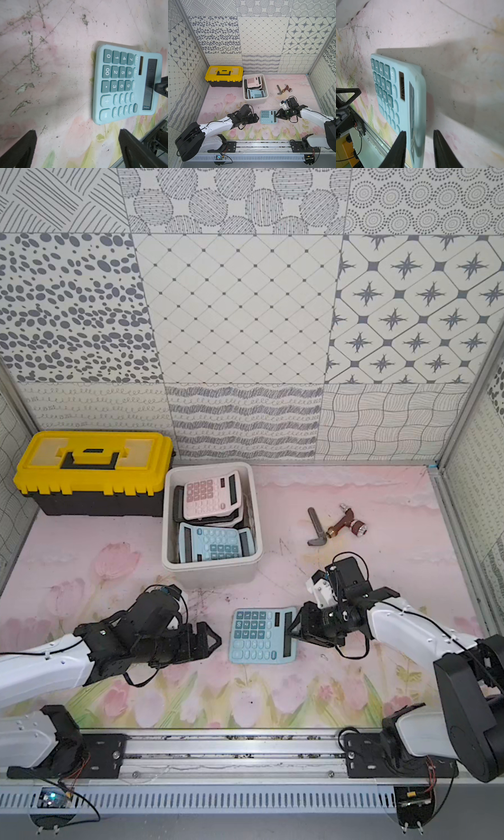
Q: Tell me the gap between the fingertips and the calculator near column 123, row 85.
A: 11.3 centimeters
